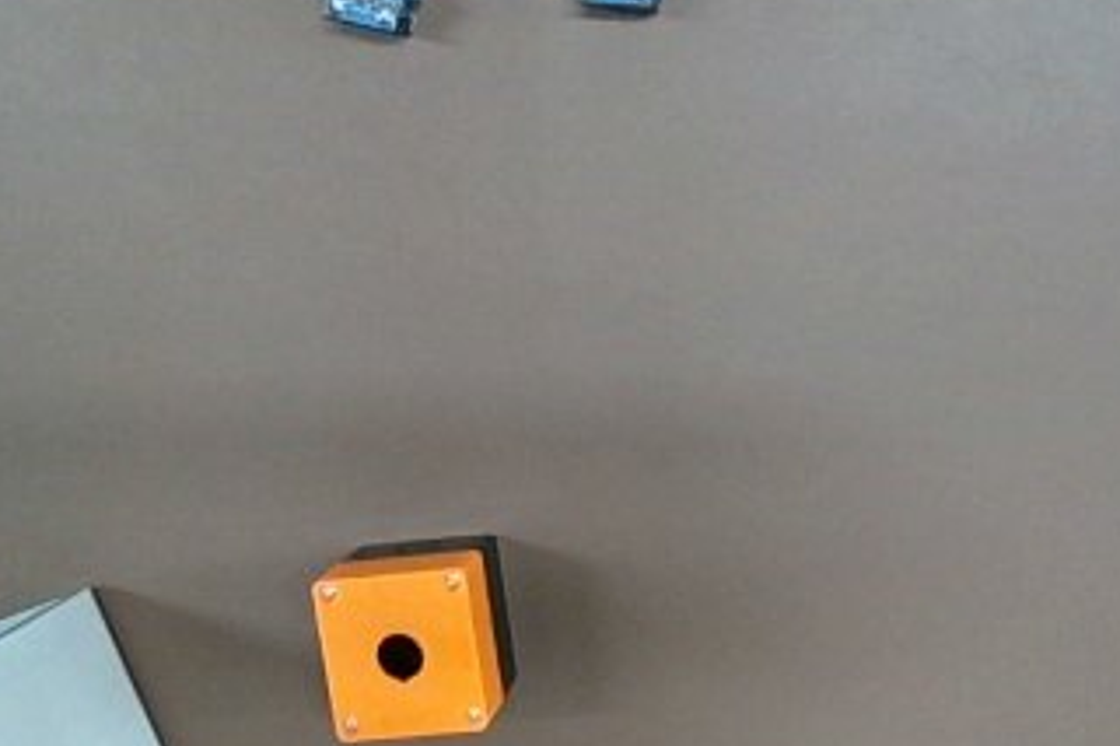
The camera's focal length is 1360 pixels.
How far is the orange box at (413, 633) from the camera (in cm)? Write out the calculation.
Actual span ~ 9.0 cm
Opposite edges: (401, 543), (427, 734)
Apparent span = sqrt((427 - 401)**2 + (734 - 543)**2) = 193 px
Distance = focal length * actual span / apparent span = 1360 * 9.0 / 193 = 63.4 cm
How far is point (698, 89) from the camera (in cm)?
63.5
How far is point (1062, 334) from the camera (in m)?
0.64
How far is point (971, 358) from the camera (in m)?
0.65
